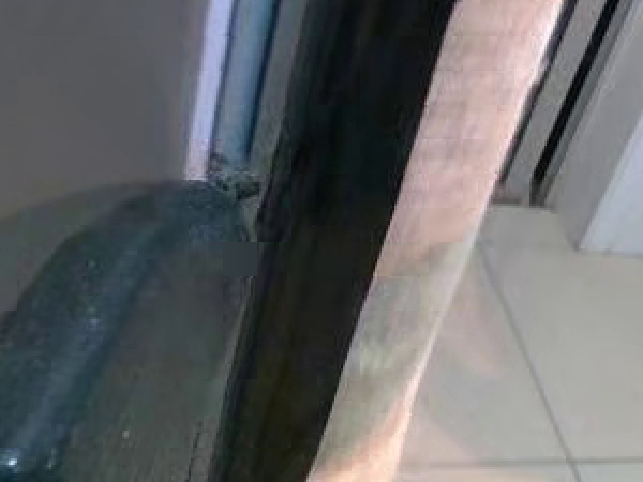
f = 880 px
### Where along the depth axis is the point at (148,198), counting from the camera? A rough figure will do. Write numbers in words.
Nine centimetres

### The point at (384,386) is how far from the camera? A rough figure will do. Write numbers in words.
Thirteen centimetres

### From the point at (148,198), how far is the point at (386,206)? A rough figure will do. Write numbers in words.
Three centimetres

